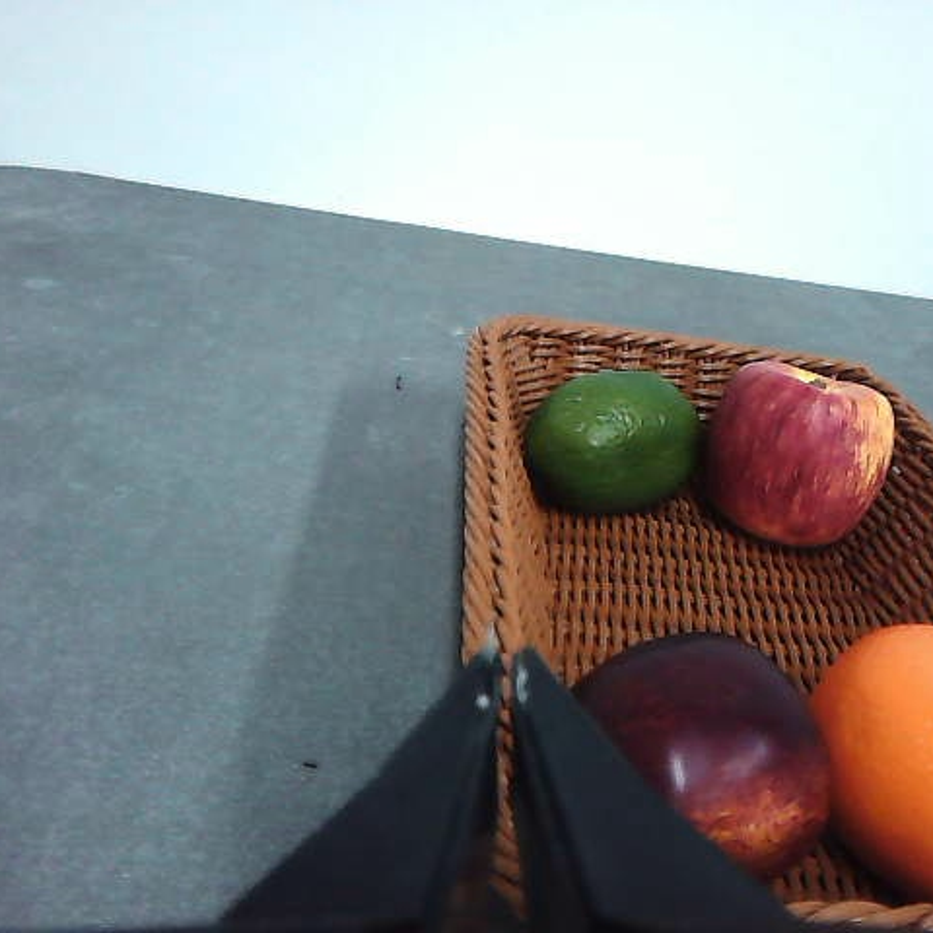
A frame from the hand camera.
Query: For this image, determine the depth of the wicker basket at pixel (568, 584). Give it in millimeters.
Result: 327
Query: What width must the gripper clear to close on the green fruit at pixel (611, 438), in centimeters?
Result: 7.0
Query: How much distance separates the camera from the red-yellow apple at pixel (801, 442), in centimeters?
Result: 33.3
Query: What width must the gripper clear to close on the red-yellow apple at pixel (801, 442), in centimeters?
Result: 6.7
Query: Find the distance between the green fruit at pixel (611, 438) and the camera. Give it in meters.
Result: 0.337
